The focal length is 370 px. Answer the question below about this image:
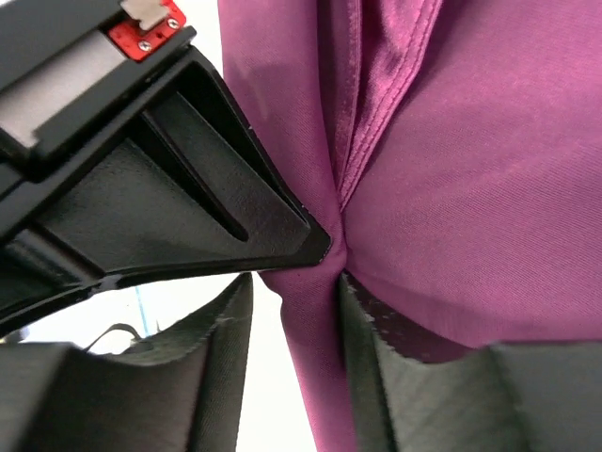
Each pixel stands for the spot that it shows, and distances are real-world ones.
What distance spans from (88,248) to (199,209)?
3.2 cm

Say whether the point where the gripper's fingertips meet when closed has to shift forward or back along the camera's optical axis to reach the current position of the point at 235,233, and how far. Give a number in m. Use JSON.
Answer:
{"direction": "back", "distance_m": 0.032}

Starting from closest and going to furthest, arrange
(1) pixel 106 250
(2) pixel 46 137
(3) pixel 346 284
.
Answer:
(2) pixel 46 137 < (1) pixel 106 250 < (3) pixel 346 284

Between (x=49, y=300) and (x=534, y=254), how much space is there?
125 mm

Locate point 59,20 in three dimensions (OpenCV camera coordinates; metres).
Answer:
(-0.046, -0.040, 0.070)

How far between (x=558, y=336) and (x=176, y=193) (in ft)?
0.391

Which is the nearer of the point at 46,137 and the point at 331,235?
the point at 46,137

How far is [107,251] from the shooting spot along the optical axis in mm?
93

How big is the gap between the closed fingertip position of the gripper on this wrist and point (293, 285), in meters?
0.009

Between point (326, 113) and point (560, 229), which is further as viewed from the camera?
point (326, 113)

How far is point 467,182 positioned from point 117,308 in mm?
297

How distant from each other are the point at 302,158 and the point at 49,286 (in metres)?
0.087

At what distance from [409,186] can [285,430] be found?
6.25 inches

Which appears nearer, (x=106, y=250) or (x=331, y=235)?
(x=106, y=250)

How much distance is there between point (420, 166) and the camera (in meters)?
0.121

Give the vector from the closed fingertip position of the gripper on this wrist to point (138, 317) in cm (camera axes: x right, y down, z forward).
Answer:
(-12.4, 5.0, 13.7)

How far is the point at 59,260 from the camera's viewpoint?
81 mm

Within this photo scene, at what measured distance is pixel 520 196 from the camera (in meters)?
0.104

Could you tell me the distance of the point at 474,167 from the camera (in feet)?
0.362

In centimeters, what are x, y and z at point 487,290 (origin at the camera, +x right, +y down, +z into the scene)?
(6.0, 2.0, 11.7)

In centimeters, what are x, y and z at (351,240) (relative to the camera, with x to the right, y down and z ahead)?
(2.1, 0.5, 14.6)

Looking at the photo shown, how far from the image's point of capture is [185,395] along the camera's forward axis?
0.062 meters

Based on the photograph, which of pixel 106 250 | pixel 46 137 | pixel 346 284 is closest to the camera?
pixel 46 137

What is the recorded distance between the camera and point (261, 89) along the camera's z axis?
0.135m

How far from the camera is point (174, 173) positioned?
0.103 meters

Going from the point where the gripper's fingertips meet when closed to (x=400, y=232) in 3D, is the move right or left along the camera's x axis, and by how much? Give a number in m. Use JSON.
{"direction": "right", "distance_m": 0.038}

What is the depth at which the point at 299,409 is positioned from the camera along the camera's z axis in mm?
193
